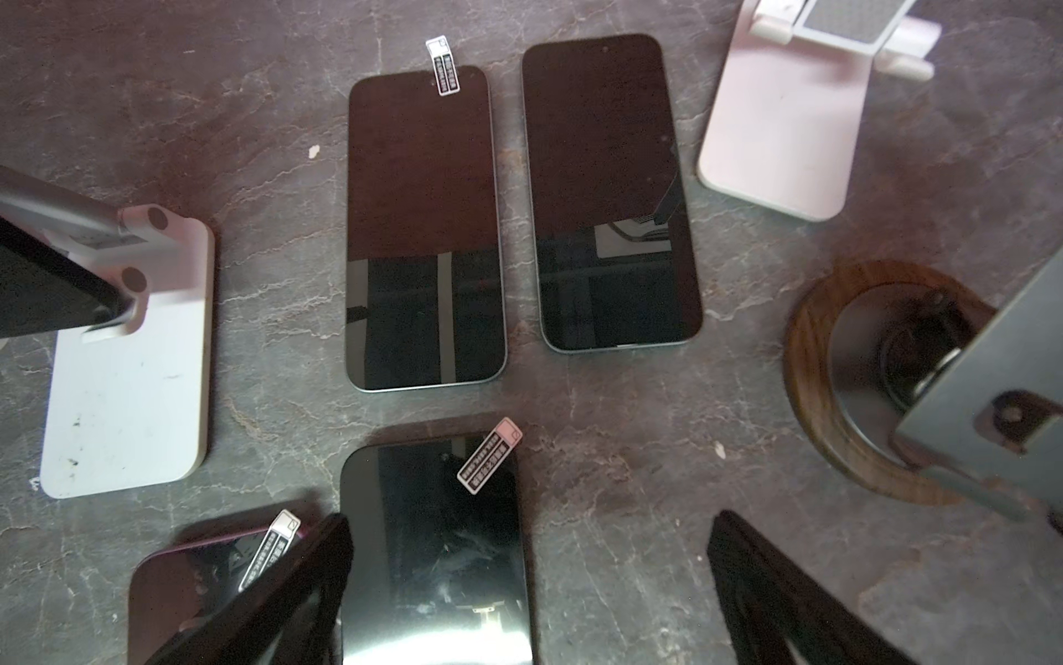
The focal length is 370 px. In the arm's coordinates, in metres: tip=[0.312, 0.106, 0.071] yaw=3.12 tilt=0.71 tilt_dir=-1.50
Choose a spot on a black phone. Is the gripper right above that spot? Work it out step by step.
Black phone: at (437, 583)
Where the gripper would land: (532, 491)
Error right in the picture ≈ -0.036 m
Error up in the picture ≈ -0.030 m
Picture right, in the arm's axes = (cos(yaw), sin(yaw)) = (cos(3.12), sin(3.12)) = (-1.000, 0.022)
Picture up, in the arm's axes = (-sin(yaw), cos(yaw)) = (-0.022, -1.000)
Move = error right · picture right + error up · picture up = -0.036 · (-1.000, 0.022) + (-0.030) · (-0.022, -1.000) = (0.037, 0.029) m
New position = tip + move = (0.312, 0.106) + (0.037, 0.029) = (0.349, 0.135) m
Length of the move = √(0.037² + 0.029²) = 0.047 m
Lined up (within 0.02 m)? 0.047 ≥ 0.02, so no
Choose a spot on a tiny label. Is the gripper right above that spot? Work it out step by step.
Tiny label: at (485, 460)
Where the gripper would land: (532, 491)
Error right in the picture ≈ -0.018 m
Error up in the picture ≈ 0.012 m
Picture right, in the arm's axes = (cos(yaw), sin(yaw)) = (cos(3.12), sin(3.12)) = (-1.000, 0.022)
Picture up, in the arm's axes = (-sin(yaw), cos(yaw)) = (-0.022, -1.000)
Move = error right · picture right + error up · picture up = -0.018 · (-1.000, 0.022) + 0.012 · (-0.022, -1.000) = (0.018, -0.012) m
New position = tip + move = (0.312, 0.106) + (0.018, -0.012) = (0.330, 0.094) m
Length of the move = √(0.018² + (-0.012)²) = 0.022 m
Lined up (within 0.02 m)? 0.022 ≥ 0.02, so no
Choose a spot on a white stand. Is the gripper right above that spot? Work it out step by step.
White stand: at (130, 372)
Where the gripper would land: (532, 491)
Error right in the picture ≈ -0.173 m
Error up in the picture ≈ 0.045 m
Picture right, in the arm's axes = (cos(yaw), sin(yaw)) = (cos(3.12), sin(3.12)) = (-1.000, 0.022)
Picture up, in the arm's axes = (-sin(yaw), cos(yaw)) = (-0.022, -1.000)
Move = error right · picture right + error up · picture up = -0.173 · (-1.000, 0.022) + 0.045 · (-0.022, -1.000) = (0.172, -0.049) m
New position = tip + move = (0.312, 0.106) + (0.172, -0.049) = (0.484, 0.057) m
Length of the move = √(0.172² + (-0.049)²) = 0.179 m
Lined up (within 0.02 m)? 0.179 ≥ 0.02, so no
